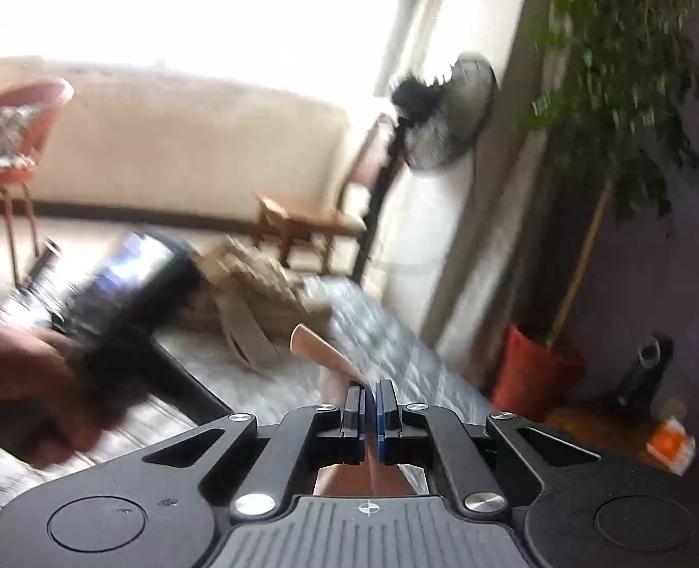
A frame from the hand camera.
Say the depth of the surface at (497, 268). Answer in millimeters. It's roughly 1126 millimeters from the lens.
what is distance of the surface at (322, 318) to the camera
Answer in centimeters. That's 58.3 centimeters.
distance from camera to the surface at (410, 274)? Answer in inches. Looks like 53.6 inches.
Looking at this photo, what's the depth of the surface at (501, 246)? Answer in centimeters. The depth is 112.2 centimeters.
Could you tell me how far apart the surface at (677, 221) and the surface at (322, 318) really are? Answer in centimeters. It's about 111.3 centimeters.
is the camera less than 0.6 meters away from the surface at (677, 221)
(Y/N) N
